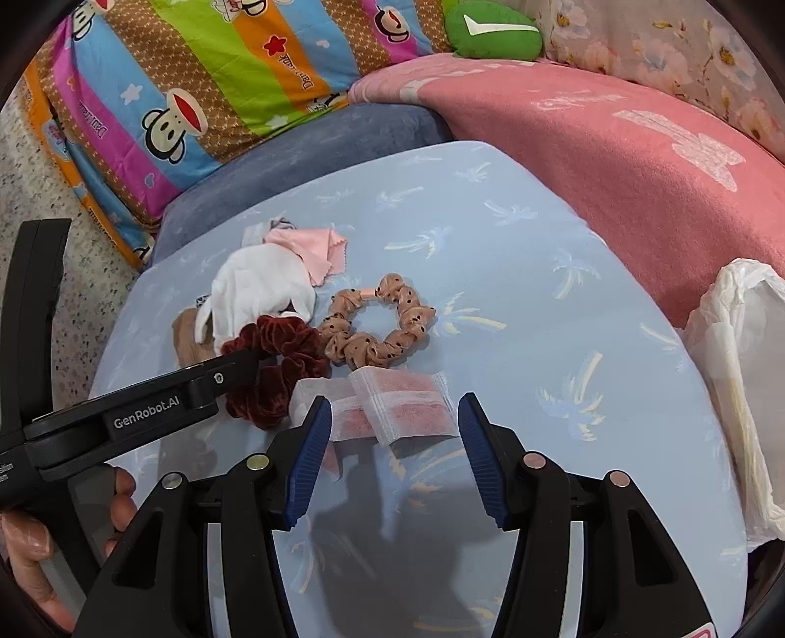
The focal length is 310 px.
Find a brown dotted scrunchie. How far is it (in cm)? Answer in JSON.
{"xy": [361, 348], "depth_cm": 18.1}
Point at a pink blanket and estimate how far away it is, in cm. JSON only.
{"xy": [625, 184], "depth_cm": 26.7}
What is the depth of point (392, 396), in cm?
14.3
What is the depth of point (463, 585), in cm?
10.4
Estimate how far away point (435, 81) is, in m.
0.521
